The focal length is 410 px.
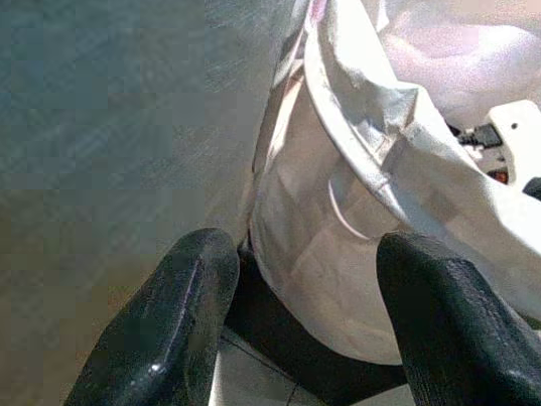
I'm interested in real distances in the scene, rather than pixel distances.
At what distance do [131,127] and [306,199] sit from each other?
0.300 m

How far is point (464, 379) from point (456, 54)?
1.660 ft

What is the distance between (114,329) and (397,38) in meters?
0.486

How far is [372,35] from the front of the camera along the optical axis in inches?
11.48

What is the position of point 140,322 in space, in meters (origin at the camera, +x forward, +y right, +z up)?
(0.067, -0.021, -0.019)

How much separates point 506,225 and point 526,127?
0.410ft

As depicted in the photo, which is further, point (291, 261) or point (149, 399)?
point (291, 261)

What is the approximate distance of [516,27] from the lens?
445 millimetres

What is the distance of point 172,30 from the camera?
10.4 cm

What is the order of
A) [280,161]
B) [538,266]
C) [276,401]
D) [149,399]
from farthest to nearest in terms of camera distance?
[276,401] > [280,161] > [538,266] > [149,399]

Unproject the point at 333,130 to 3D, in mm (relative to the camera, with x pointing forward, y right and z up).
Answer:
(303, 47, 53)

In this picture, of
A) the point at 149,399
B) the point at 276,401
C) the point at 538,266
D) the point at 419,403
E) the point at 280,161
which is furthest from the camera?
the point at 276,401

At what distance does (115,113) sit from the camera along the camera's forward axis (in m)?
0.096

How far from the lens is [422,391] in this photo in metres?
0.076

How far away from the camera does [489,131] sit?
33.8 cm

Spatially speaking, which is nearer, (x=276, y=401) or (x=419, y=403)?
(x=419, y=403)

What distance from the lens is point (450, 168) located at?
0.251m

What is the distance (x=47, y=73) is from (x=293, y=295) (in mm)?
460

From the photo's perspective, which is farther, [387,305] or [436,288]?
[387,305]

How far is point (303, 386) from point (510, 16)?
24.81 inches

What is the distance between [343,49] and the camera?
11.64 inches

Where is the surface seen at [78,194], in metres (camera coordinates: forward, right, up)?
(0.094, -0.044, 0.002)

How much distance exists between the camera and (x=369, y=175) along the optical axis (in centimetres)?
28.9
